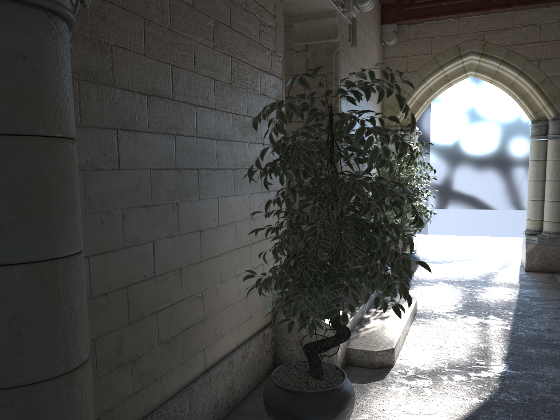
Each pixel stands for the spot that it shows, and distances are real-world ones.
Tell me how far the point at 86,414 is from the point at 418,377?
2.24 metres

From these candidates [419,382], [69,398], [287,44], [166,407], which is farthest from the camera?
[287,44]

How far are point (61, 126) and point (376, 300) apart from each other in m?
1.43

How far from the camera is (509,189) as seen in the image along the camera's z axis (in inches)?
289

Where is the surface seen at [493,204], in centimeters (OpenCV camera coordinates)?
(328, -43, 744)

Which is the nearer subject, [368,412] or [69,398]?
[69,398]

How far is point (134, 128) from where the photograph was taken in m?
1.72

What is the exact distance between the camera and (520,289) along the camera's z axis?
4841mm

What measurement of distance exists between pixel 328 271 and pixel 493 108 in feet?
21.1

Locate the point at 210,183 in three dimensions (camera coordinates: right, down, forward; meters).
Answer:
(-0.32, -0.23, 2.22)

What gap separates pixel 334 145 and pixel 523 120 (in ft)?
20.4

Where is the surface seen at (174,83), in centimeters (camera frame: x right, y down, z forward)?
(-42, -60, 194)

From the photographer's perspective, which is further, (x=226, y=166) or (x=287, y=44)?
(x=287, y=44)

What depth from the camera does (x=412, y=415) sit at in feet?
7.88

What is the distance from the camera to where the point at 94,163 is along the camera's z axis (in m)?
1.55

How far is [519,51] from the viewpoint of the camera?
17.8 feet

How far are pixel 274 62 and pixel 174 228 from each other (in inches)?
54.6

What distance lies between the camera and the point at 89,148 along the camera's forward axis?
60.2 inches

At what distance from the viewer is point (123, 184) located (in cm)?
168

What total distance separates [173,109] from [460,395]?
2067 millimetres

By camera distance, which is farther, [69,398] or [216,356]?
[216,356]

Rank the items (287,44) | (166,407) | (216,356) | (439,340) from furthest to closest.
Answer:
(287,44)
(439,340)
(216,356)
(166,407)

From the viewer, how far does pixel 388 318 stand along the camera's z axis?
11.8ft
